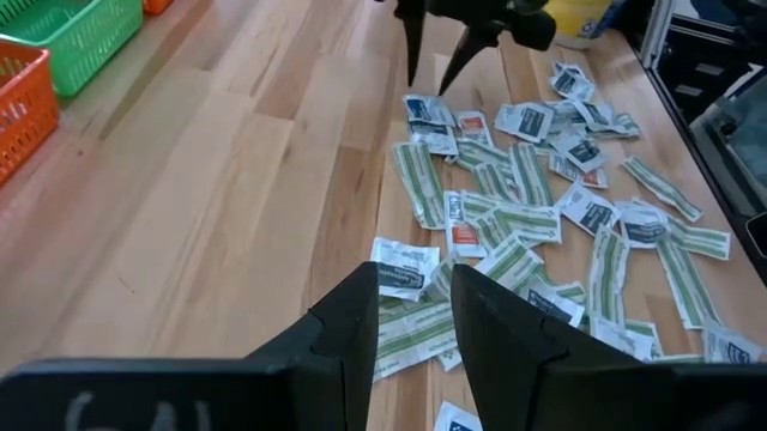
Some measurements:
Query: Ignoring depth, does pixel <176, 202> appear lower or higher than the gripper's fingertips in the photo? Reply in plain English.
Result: Pixel <176, 202> is higher in the photo.
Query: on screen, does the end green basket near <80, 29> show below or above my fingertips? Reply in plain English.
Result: In the shot, the end green basket near <80, 29> is above the fingertips.
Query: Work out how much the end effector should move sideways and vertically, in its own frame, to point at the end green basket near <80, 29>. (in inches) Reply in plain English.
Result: The sideways and vertical offset from the gripper's axis to the end green basket near <80, 29> is 9.8 in left and 3.6 in up.
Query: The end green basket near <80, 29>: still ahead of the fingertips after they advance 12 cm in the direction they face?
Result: Yep
